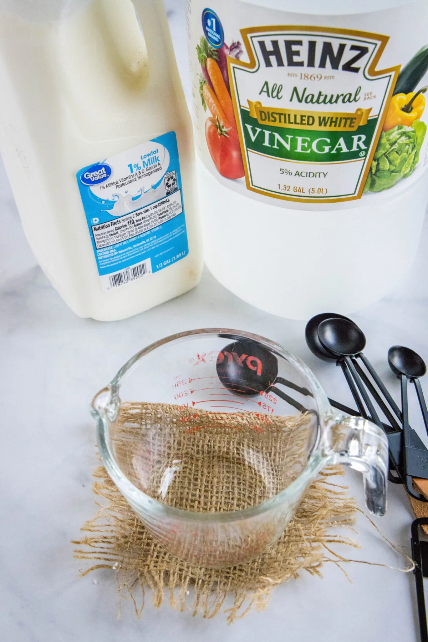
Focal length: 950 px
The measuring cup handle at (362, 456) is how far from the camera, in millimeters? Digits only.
382
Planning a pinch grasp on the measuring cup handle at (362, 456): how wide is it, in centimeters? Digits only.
2.4
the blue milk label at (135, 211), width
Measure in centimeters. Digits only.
7.3
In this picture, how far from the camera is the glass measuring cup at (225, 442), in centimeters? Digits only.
45.5
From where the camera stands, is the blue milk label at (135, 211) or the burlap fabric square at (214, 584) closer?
burlap fabric square
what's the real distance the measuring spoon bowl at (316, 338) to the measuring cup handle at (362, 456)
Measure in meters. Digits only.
0.124
